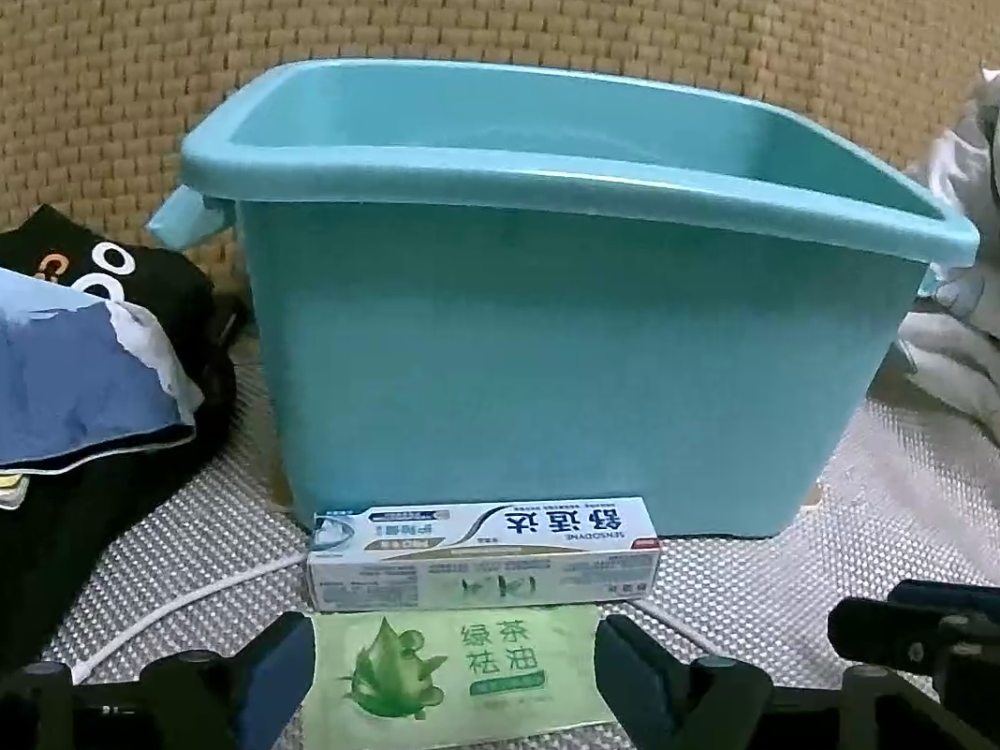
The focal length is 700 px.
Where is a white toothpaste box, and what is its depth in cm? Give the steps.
Position in the image: (482, 556)
Endpoints: (307, 561), (660, 548)
Size in pixels = sqrt((660 - 307)^2 + (561 - 548)^2) = 353 px
Actual size ≈ 12.0 cm
Depth = focal length * actual size / size in pixels = 700 * 12.0 / 353 = 23.8 cm
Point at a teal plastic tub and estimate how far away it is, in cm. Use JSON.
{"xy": [557, 355], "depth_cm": 21.2}
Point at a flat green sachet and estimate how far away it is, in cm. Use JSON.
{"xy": [454, 678], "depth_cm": 22.0}
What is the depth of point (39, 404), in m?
0.252
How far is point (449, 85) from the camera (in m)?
0.296
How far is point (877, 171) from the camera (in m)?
0.229
